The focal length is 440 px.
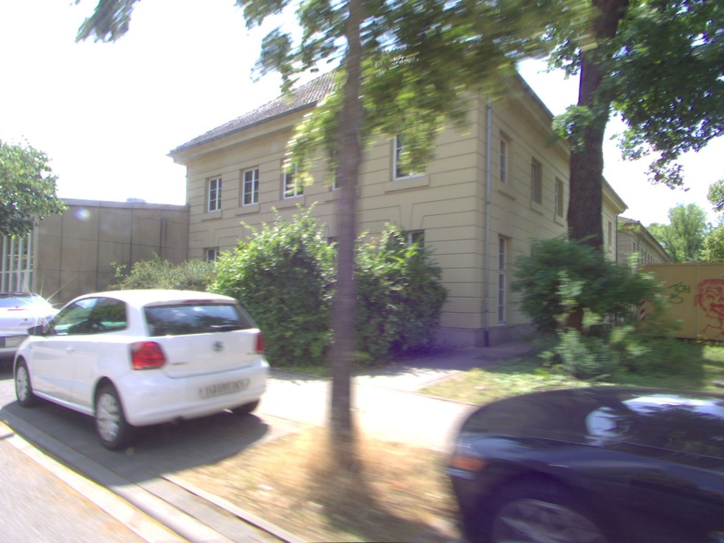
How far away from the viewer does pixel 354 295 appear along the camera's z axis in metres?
3.55

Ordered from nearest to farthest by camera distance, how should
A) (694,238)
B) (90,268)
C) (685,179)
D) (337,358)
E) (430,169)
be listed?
(430,169) < (337,358) < (685,179) < (90,268) < (694,238)

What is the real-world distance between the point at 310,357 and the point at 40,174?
9332 mm

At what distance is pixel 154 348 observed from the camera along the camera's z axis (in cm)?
385

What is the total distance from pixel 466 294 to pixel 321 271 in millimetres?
4621

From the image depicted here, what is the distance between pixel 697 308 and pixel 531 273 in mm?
9623

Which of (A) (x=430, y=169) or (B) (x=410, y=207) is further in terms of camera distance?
(B) (x=410, y=207)

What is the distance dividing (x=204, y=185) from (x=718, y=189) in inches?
1093

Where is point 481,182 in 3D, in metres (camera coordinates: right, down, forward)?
(3.37, -2.41, 12.65)

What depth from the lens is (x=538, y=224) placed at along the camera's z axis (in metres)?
17.0

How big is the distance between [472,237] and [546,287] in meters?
4.00

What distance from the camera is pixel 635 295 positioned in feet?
27.7

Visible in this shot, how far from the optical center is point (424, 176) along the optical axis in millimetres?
5305

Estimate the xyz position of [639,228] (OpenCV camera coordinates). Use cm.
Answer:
(2137, -318, 3448)

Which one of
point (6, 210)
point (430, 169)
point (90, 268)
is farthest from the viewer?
point (90, 268)

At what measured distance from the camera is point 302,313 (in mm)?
8902

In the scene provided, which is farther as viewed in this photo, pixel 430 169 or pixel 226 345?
pixel 430 169

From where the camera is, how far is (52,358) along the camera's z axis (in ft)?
16.2

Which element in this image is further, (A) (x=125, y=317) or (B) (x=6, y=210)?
(B) (x=6, y=210)

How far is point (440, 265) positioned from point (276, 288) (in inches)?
223

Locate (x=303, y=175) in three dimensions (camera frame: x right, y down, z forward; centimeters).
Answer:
(-64, -101, 490)

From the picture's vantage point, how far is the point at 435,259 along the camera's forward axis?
1305 centimetres

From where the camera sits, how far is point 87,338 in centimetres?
456
